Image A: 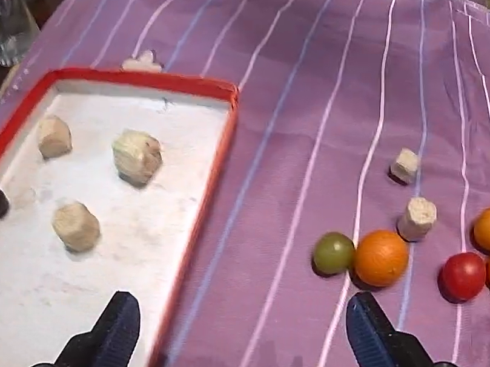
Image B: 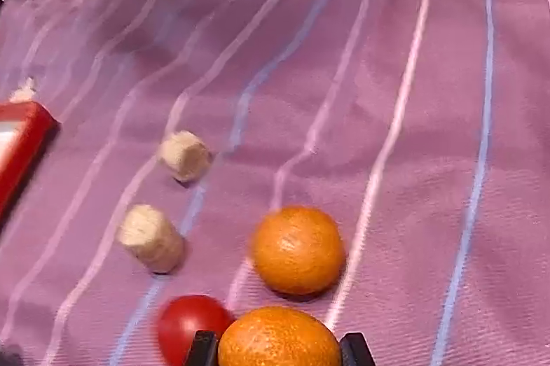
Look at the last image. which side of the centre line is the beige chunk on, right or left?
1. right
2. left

2.

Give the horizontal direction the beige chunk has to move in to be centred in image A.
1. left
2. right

2.

